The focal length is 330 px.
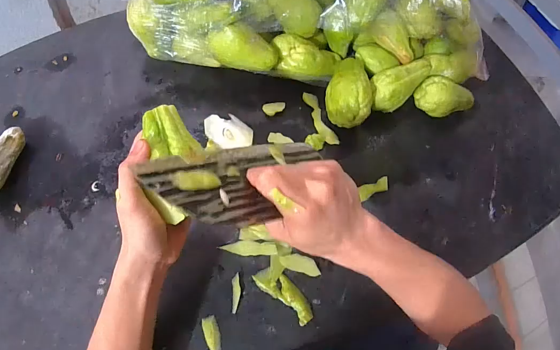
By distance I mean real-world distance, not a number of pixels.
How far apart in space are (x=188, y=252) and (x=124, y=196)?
0.520 ft

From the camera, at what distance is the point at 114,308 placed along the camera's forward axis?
0.26 m

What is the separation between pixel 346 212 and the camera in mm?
289

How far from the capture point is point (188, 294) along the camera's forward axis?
355mm

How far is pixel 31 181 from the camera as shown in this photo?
0.40 metres

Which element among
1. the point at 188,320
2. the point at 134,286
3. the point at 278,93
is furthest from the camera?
the point at 278,93

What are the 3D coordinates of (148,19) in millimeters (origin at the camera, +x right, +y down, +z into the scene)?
(-200, -246, 444)

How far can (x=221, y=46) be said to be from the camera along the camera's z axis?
456mm

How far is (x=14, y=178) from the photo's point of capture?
1.320 feet

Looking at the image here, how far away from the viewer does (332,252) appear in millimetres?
300

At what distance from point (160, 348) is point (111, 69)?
0.48m

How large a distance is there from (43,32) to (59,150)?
3.256 feet

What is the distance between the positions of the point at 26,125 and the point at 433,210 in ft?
2.29

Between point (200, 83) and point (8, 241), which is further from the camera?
point (200, 83)

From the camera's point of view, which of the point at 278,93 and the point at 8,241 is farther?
the point at 278,93

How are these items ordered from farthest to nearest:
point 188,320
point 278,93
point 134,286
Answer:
point 278,93 > point 188,320 > point 134,286

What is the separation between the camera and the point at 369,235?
0.993ft

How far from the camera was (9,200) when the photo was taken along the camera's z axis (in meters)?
0.38

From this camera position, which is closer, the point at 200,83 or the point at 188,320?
the point at 188,320

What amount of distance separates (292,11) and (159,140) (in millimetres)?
322

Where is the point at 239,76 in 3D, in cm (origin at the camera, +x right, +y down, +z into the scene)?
(-6.7, -16.9, 54.3)

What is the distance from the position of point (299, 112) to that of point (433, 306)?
345 mm

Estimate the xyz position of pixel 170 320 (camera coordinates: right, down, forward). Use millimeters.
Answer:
(-124, 170, 338)
